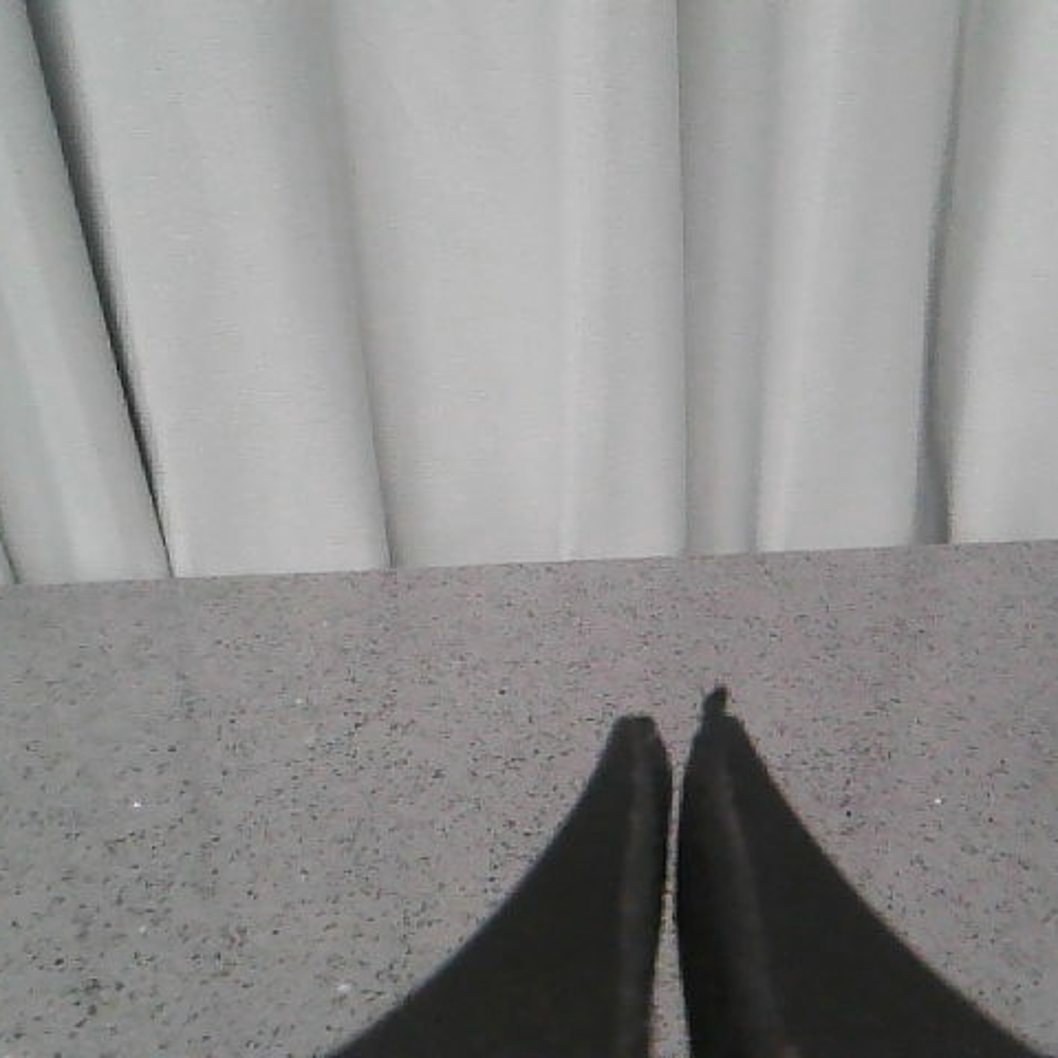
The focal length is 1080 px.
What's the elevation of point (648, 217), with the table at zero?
Roughly 18.6 centimeters.
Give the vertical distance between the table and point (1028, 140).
Roughly 21.9 centimeters.
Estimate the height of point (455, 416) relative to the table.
Roughly 7.4 centimeters.
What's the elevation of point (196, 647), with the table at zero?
Roughly 0.0 centimeters.
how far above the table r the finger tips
Roughly 21.7 centimeters.
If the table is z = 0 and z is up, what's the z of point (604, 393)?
Roughly 10.0 centimeters.
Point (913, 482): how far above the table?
Roughly 3.4 centimeters.
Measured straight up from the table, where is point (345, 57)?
Roughly 24.5 centimeters.
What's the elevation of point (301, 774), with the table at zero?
Roughly 0.0 centimeters.
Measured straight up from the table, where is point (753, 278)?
Roughly 14.9 centimeters.
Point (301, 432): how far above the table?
Roughly 7.8 centimeters.
